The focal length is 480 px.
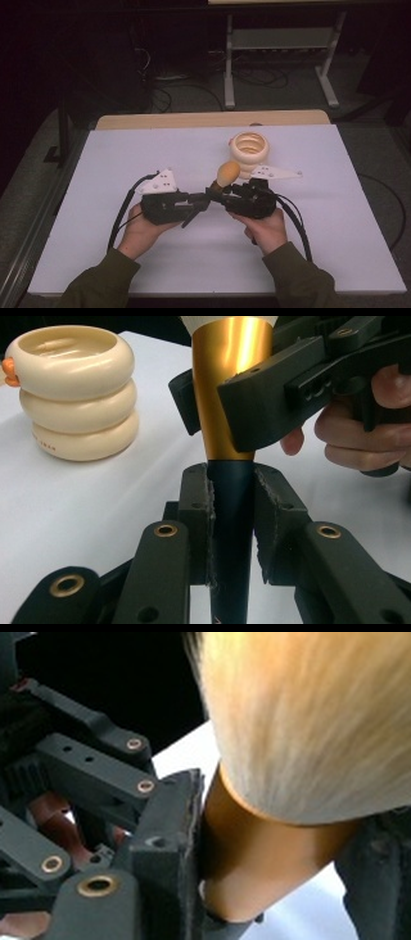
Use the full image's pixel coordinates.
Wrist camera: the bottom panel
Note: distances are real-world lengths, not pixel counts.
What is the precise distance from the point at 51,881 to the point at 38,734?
0.067 m

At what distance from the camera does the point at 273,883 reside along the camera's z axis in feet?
0.359

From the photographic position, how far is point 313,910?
0.858 feet

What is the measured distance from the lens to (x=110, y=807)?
16.2 centimetres

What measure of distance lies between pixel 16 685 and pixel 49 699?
0.013 m

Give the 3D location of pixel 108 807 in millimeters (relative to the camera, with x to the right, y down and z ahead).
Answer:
(-32, 7, 162)

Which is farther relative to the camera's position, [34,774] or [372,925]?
[34,774]

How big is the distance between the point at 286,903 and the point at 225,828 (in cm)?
20.1

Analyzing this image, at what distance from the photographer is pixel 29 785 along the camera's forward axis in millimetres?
170

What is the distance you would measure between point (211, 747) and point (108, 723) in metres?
0.305

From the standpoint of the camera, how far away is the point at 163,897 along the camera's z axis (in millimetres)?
74

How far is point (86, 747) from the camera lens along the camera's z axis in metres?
0.165

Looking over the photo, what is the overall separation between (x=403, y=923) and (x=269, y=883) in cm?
3.8

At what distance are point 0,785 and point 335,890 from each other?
0.603 feet

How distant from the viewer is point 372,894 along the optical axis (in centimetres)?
8.3

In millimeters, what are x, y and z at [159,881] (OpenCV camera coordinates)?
(-7, 14, 73)

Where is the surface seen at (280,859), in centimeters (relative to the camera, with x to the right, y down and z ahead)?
(1.5, 1.5, 9.9)

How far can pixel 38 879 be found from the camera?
12.2cm

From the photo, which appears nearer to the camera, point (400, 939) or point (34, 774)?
point (400, 939)

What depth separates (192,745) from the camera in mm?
500
